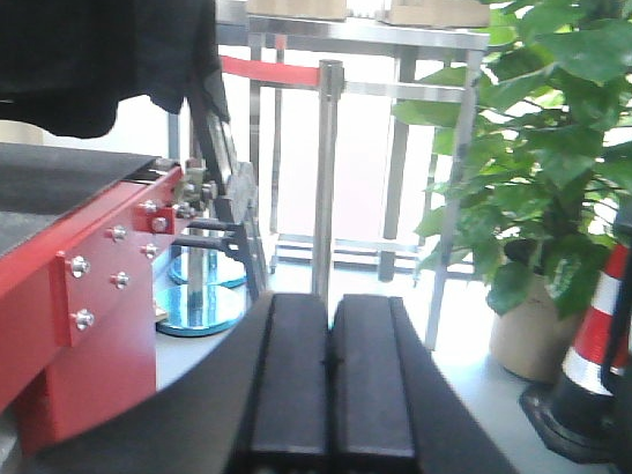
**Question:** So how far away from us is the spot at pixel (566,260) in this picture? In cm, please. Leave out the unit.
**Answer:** 133.4

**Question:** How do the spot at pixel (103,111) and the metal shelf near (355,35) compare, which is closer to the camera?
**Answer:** spot at pixel (103,111)

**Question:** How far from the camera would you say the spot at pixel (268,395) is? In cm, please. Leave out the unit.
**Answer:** 8.4

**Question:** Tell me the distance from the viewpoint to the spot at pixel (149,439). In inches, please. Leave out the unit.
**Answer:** 2.7

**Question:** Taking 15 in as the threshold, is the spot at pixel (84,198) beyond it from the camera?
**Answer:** yes

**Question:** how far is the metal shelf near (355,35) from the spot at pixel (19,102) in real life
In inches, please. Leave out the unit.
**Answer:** 38.6

